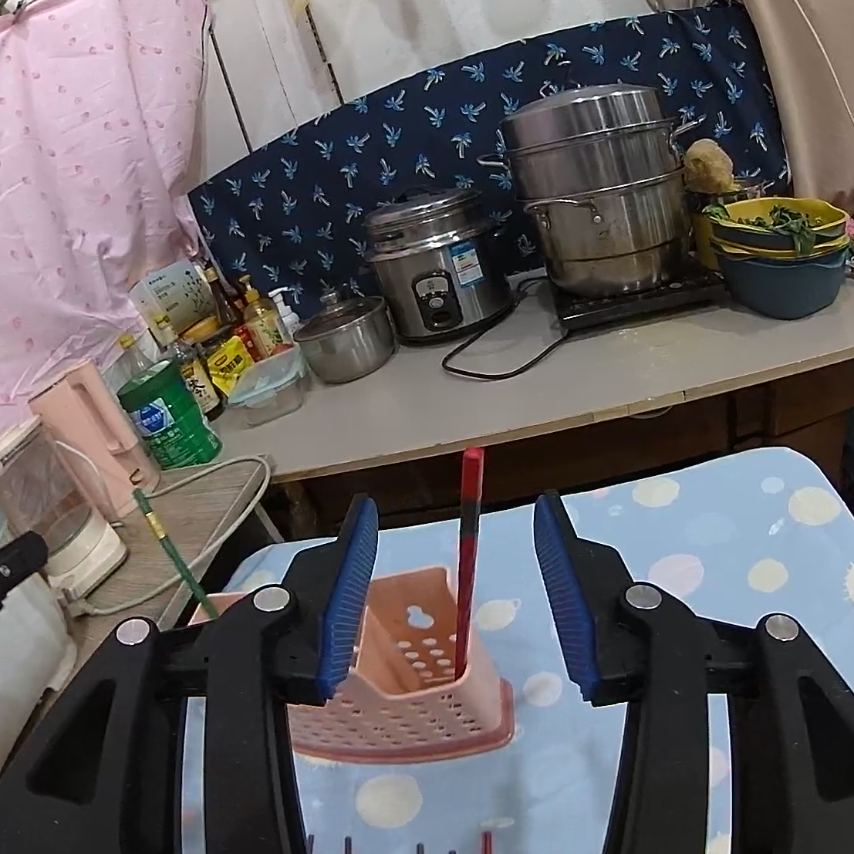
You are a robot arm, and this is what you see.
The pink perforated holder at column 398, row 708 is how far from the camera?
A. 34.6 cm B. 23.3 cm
B
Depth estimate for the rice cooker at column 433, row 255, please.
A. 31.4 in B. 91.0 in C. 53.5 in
A
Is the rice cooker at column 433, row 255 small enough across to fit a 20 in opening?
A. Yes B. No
A
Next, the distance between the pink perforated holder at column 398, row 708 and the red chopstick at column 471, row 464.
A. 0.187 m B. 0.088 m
A
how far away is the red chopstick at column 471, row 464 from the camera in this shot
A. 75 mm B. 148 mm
B
